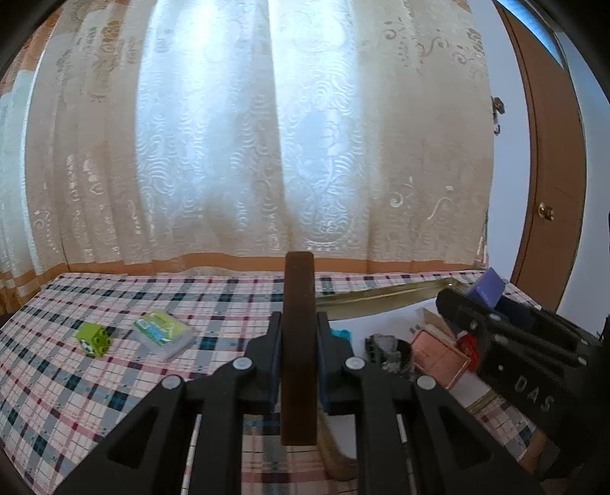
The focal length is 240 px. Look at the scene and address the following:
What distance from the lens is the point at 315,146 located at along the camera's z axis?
0.347m

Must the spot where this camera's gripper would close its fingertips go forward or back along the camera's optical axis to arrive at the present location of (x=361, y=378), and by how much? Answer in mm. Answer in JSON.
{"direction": "back", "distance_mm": 61}

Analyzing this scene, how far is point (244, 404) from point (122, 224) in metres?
0.466

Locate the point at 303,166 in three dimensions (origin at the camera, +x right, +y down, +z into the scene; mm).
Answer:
(9, -156, 363)

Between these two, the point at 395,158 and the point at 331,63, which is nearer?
the point at 331,63

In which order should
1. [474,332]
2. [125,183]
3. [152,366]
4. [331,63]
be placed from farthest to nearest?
[125,183]
[331,63]
[152,366]
[474,332]

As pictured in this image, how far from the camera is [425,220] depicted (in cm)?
41.0

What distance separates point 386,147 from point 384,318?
292 mm

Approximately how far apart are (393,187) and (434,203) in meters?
0.095

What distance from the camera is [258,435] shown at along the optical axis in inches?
6.11

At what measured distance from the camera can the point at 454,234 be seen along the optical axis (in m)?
0.424

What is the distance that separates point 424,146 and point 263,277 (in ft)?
1.270

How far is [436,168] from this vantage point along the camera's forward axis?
35.9 centimetres

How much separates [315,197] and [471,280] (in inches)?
15.75

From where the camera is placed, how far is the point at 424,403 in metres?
0.054

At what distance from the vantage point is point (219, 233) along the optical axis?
415 mm

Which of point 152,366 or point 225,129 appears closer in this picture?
point 152,366

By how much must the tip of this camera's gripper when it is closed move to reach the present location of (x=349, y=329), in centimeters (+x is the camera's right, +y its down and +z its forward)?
(6.5, 5.2, 15.2)

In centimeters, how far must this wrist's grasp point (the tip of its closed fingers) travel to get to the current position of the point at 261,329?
18.1

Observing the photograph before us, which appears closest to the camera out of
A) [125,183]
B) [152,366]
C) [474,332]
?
[474,332]

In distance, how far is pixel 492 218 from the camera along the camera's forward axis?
0.474 m

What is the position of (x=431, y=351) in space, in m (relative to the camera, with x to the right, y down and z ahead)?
(0.143, 0.097, 0.206)

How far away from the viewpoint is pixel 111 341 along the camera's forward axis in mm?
227

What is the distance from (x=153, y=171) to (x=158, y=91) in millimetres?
151

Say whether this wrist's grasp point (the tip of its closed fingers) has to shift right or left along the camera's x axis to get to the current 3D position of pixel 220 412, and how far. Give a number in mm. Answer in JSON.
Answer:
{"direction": "left", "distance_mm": 22}

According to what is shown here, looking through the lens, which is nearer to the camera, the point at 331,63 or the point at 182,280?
the point at 331,63

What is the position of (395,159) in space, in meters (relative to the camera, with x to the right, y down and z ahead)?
(0.176, -0.181, 0.365)
